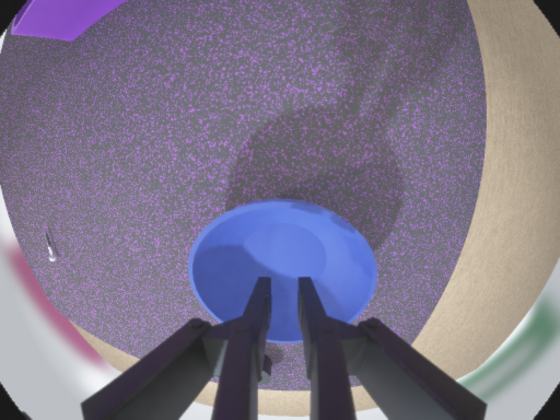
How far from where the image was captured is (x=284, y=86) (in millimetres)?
104

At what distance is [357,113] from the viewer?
4.21 inches

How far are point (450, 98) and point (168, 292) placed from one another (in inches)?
11.71

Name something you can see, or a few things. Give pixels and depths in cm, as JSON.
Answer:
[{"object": "bowl", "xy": [284, 259], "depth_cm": 14.4}]

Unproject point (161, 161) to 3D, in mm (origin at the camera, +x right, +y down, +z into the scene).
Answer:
(-84, -35, 126)

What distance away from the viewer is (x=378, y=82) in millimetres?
98

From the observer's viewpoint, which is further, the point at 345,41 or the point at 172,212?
the point at 172,212

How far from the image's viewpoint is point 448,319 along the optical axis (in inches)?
45.34

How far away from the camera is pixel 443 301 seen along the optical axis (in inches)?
41.55

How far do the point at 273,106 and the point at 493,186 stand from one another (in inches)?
55.17

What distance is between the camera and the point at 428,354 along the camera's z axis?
4.580ft

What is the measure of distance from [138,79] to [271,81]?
0.330 feet

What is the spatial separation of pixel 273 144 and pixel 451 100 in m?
0.133

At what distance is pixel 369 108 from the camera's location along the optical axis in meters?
0.105

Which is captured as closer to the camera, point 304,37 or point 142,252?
point 304,37

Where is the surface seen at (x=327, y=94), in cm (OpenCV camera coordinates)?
(2.8, -6.8, 10.4)

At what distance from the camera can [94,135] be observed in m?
0.118
